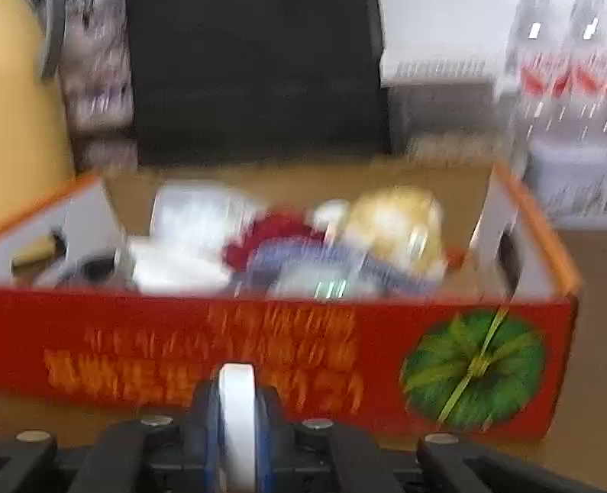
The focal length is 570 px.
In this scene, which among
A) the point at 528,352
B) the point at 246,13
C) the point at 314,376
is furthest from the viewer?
the point at 246,13

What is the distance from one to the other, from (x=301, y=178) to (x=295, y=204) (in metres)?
0.021

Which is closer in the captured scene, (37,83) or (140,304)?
(140,304)

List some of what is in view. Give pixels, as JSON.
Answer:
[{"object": "small white round disc", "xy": [239, 427]}]

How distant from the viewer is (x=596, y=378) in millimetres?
263

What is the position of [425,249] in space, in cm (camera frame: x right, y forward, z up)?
(6.1, 28.0, -0.1)

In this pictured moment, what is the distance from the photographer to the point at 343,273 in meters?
0.245

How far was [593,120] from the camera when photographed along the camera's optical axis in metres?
0.517

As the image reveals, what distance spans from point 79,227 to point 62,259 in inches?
1.51

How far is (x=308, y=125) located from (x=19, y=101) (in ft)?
0.866

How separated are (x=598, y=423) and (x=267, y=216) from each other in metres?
0.200

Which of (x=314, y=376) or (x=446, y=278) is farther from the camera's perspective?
(x=446, y=278)

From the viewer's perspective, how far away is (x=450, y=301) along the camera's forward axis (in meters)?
0.206

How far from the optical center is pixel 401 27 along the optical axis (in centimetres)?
58.1

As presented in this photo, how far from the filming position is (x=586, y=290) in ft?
1.167

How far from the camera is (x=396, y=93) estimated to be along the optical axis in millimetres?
490

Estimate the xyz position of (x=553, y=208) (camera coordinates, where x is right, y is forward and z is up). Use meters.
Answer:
(0.225, 0.475, 0.034)

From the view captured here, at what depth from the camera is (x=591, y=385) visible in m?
0.257
